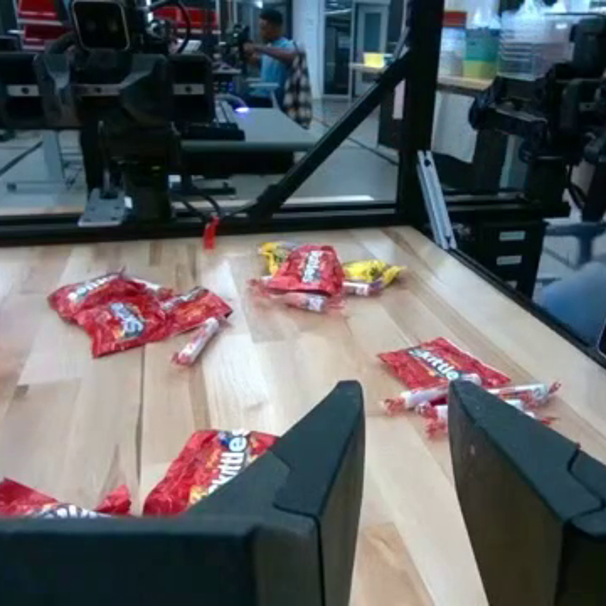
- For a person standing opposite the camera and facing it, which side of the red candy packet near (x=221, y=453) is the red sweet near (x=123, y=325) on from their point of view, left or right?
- right
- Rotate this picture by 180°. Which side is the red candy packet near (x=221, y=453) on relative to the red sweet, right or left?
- left
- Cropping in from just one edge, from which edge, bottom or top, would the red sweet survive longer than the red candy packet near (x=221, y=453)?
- bottom
